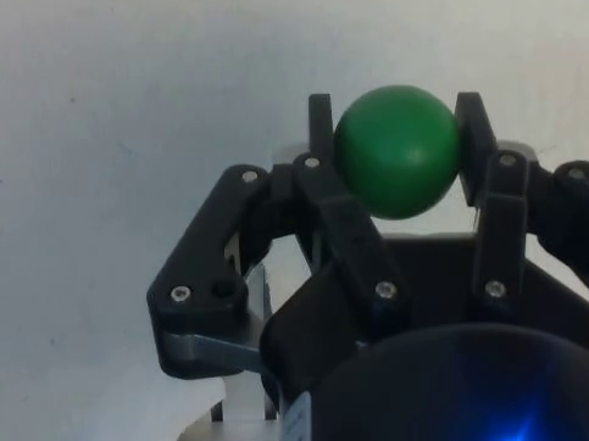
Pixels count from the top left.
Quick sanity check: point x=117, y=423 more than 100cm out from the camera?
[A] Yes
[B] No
B
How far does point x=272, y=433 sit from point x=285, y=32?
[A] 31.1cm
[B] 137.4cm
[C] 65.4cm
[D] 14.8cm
A
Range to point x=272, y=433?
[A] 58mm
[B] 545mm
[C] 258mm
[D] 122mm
B
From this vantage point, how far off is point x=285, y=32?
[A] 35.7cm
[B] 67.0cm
A
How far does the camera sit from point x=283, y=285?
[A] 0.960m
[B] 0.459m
B
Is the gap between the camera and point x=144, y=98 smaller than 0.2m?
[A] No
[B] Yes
A
